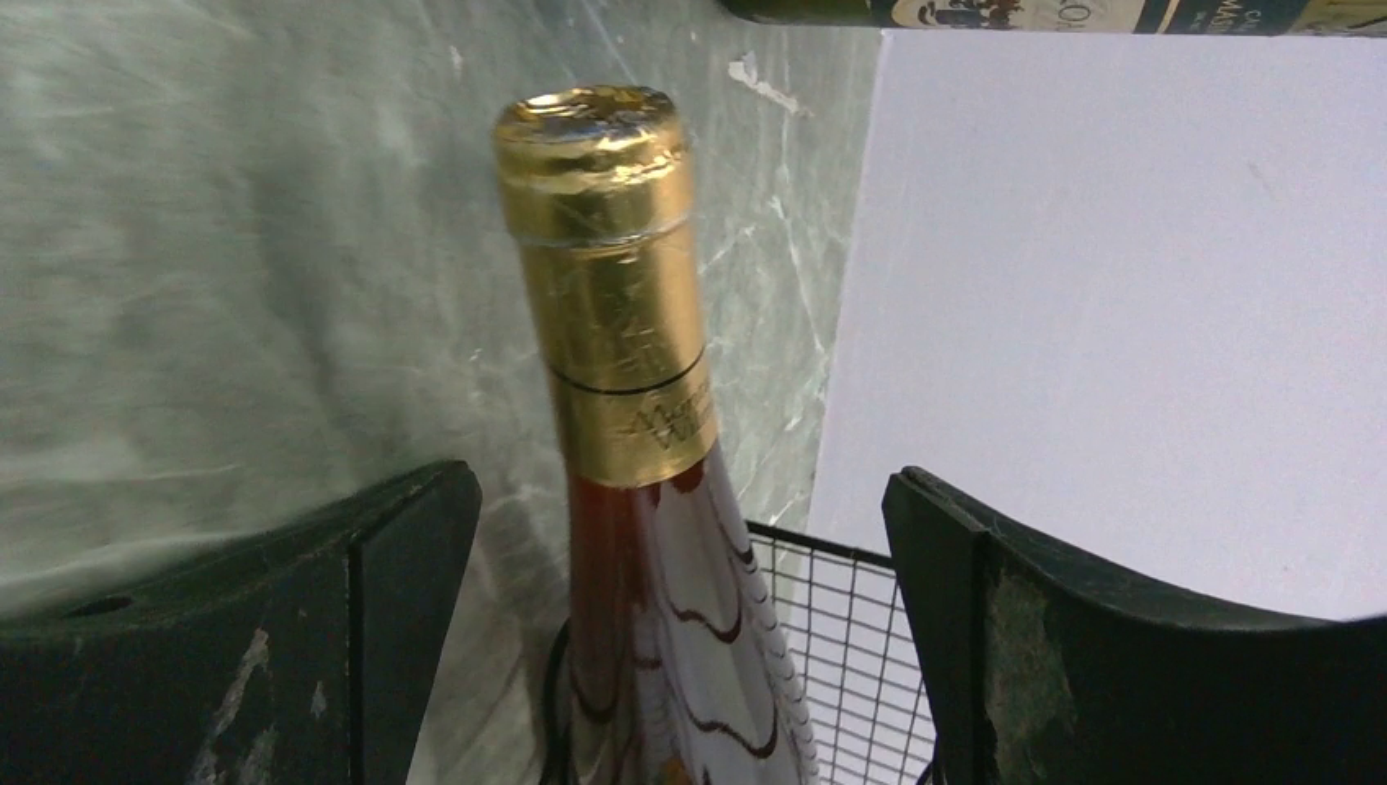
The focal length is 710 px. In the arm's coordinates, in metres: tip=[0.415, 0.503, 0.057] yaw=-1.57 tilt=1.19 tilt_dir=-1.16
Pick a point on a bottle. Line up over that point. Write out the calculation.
Bottle: pixel (691, 707)
Going straight down, the gripper lands at: (679, 478)
Gap right in the image ≈ -0.018 m
Gap up in the image ≈ -0.046 m
Image right, in the arm's axes = (cos(yaw), sin(yaw)) = (cos(-1.57), sin(-1.57)) = (0.001, -1.000)
Image up, in the arm's axes = (-sin(yaw), cos(yaw)) = (1.000, 0.001)
Move = gap right · image right + gap up · image up = -0.018 · (0.001, -1.000) + (-0.046) · (1.000, 0.001) = (-0.046, 0.018) m
Target = tip + move = (0.415, 0.503) + (-0.046, 0.018) = (0.369, 0.521) m
Length of the move = √((-0.046)² + 0.018²) = 0.049 m
Already lined up (within 0.02 m)? 0.049 ≥ 0.02, so no
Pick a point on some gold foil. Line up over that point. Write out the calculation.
Gold foil: pixel (594, 179)
Going straight down, the gripper lands at: (679, 478)
Gap right in the image ≈ -0.026 m
Gap up in the image ≈ 0.067 m
Image right, in the arm's axes = (cos(yaw), sin(yaw)) = (cos(-1.57), sin(-1.57)) = (0.001, -1.000)
Image up, in the arm's axes = (-sin(yaw), cos(yaw)) = (1.000, 0.001)
Move = gap right · image right + gap up · image up = -0.026 · (0.001, -1.000) + 0.067 · (1.000, 0.001) = (0.067, 0.026) m
Target = tip + move = (0.415, 0.503) + (0.067, 0.026) = (0.482, 0.529) m
Length of the move = √(0.067² + 0.026²) = 0.072 m
Already lined up (within 0.02 m)? 0.072 ≥ 0.02, so no
